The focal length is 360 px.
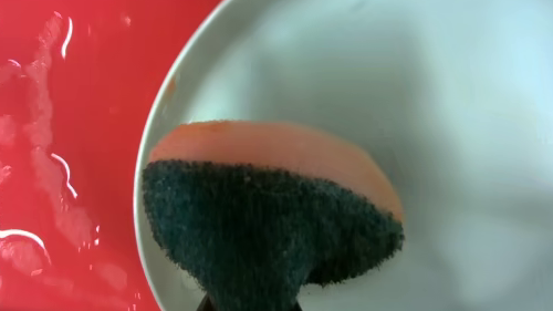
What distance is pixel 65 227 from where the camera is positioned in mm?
125

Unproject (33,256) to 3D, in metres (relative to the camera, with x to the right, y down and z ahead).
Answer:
(-0.089, 0.037, 0.124)

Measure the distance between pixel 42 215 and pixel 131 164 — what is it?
0.036 metres

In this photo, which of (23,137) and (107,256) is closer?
(23,137)

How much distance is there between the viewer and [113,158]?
0.125m

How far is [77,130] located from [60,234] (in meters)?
0.040

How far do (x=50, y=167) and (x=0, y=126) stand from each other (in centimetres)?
2.0

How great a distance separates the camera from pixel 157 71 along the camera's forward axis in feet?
0.400

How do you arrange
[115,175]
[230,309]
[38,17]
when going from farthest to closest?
1. [115,175]
2. [38,17]
3. [230,309]

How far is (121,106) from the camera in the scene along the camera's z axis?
12.1 cm

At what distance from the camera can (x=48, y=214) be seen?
12.2 centimetres

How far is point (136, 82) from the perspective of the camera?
0.121m

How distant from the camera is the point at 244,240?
69 mm

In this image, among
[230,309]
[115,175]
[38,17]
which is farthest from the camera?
[115,175]

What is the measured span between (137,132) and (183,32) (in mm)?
38

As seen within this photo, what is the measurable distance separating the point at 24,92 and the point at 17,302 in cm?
8.0

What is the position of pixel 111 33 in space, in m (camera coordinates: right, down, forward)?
(-0.054, -0.040, 0.114)

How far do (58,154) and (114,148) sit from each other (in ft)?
0.061

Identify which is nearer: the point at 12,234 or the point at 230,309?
the point at 230,309

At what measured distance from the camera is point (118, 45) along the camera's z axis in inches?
4.57

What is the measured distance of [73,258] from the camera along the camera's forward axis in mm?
129

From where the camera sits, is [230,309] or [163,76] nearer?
[230,309]

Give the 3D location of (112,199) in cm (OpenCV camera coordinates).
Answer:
(-6.1, 1.6, 12.9)
